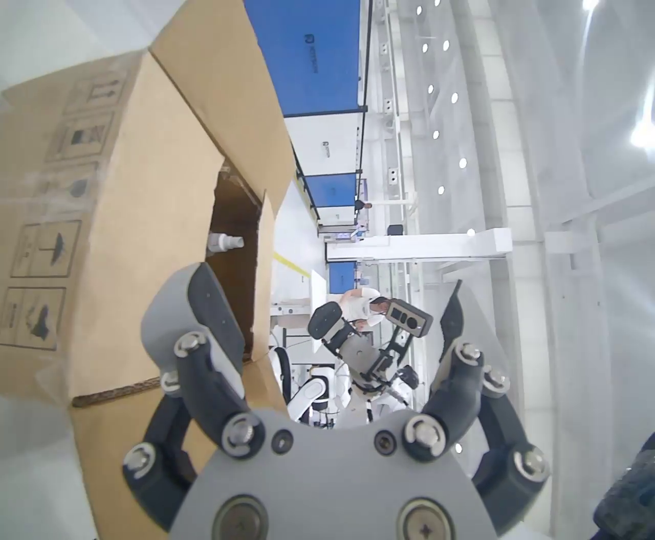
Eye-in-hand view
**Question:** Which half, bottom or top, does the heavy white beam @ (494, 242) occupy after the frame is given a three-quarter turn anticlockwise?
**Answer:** bottom

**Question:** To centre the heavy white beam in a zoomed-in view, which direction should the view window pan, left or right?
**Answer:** right

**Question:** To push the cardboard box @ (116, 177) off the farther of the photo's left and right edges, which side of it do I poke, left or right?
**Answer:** left

